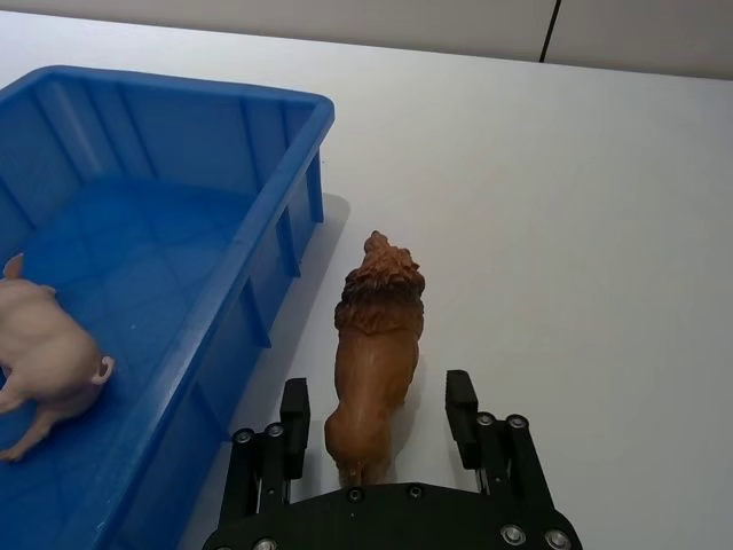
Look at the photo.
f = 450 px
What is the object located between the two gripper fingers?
A toy lion
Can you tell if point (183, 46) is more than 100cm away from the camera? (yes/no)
no
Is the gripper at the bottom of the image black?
Yes, the gripper is black.
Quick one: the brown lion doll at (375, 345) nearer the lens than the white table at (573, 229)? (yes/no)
yes
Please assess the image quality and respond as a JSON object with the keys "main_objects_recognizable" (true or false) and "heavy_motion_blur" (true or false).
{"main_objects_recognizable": true, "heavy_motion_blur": false}
